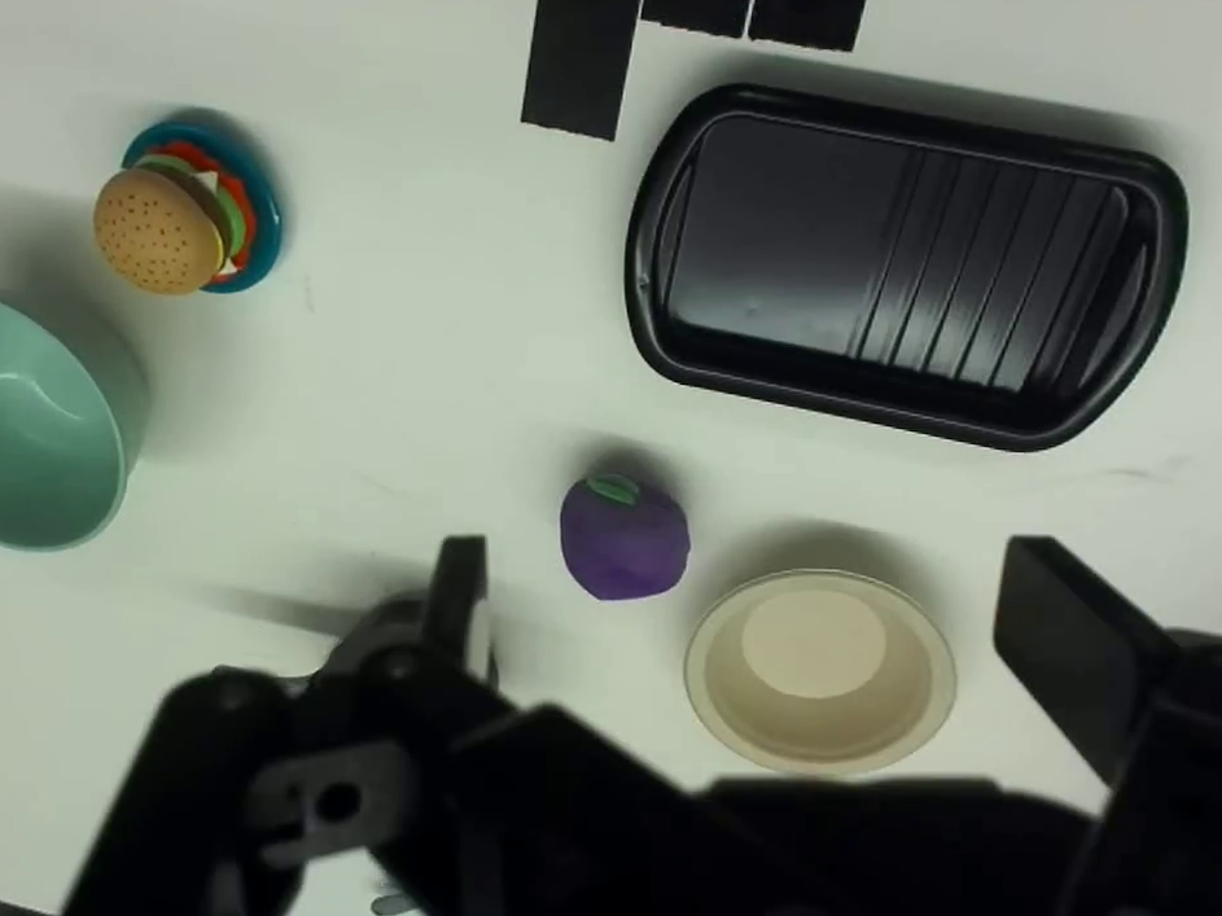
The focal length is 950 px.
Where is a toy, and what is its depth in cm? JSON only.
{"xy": [626, 537], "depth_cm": 52.6}
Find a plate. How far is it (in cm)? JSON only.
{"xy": [819, 669], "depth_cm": 61.2}
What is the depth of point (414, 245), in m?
0.54
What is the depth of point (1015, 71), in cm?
44.1
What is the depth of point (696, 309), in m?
0.52
